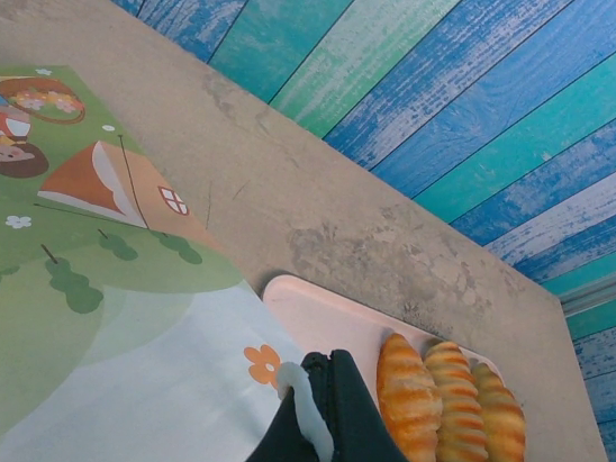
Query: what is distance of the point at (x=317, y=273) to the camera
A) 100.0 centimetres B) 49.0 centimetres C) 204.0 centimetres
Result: B
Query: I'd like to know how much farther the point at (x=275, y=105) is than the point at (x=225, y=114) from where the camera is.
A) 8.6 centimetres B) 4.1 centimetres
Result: A
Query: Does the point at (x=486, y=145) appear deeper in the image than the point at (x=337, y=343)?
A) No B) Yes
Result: B
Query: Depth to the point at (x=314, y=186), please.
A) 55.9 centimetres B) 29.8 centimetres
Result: A
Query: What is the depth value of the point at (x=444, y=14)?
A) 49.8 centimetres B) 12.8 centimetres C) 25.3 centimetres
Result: A
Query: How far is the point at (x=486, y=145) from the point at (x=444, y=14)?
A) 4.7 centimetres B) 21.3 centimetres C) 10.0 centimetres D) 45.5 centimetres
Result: B
